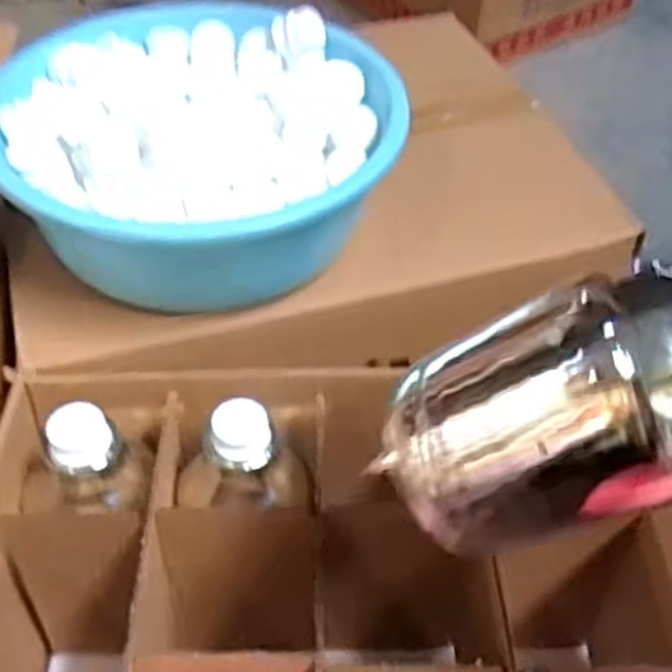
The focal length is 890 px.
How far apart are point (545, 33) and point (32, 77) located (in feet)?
3.502

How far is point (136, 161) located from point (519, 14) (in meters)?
1.000

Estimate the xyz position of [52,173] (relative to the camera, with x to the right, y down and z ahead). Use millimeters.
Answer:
(-239, -138, 757)

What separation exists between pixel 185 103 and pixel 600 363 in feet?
1.750

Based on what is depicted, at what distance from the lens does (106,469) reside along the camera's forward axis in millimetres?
701

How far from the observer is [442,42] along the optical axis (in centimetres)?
111.4

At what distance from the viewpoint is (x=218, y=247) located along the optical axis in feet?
2.452

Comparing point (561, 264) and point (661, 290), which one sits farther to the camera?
point (561, 264)

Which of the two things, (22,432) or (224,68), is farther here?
(224,68)

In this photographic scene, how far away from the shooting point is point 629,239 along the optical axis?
88.9 centimetres

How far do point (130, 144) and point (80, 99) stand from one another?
62 millimetres

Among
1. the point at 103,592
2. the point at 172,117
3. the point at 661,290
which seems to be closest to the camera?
the point at 661,290

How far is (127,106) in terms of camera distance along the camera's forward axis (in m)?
0.800

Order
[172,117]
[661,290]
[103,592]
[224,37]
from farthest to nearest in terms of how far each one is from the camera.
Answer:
[224,37] > [172,117] > [103,592] > [661,290]

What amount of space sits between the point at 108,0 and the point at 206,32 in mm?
940

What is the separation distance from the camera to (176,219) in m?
0.768

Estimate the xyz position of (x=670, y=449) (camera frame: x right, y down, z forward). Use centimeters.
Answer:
(15.7, 5.3, 42.0)

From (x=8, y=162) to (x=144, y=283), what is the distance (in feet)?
0.478

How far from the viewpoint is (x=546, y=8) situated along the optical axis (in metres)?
1.556

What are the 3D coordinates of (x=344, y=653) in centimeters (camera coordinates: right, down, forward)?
(0.8, 27.4, 80.1)

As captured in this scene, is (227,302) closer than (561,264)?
Yes

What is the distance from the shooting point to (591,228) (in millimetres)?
890

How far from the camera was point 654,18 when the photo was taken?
2002 millimetres
